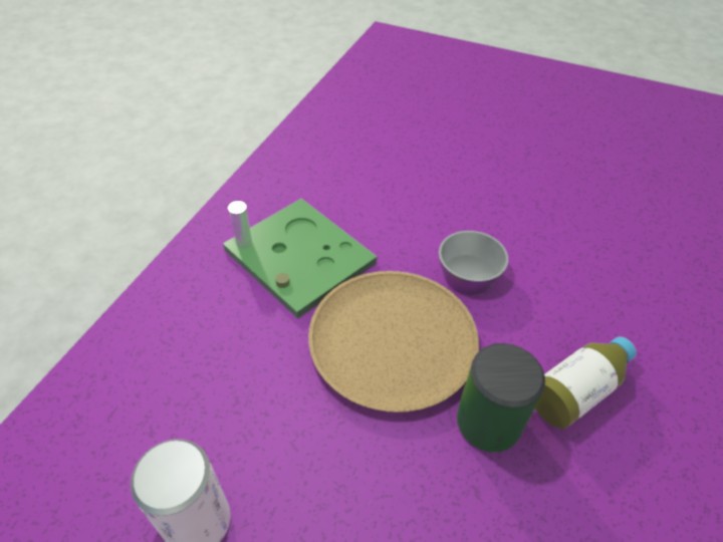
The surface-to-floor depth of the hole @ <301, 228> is 0.5 cm.
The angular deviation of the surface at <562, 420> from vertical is 0 degrees.
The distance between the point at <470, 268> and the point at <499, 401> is 28.4 cm.
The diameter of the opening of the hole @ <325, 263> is 2.4 cm.
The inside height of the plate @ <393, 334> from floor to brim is 1.4 cm.
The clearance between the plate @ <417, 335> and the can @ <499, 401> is 1.0 cm.
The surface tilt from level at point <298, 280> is 0 degrees.
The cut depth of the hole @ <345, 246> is 0.5 cm.
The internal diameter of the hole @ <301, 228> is 4.7 cm.
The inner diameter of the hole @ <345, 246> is 1.8 cm.
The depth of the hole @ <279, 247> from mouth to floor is 0.9 cm.
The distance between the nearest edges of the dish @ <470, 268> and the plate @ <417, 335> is 1.3 cm.
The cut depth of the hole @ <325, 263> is 0.5 cm.
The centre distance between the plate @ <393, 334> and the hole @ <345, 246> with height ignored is 16.6 cm.
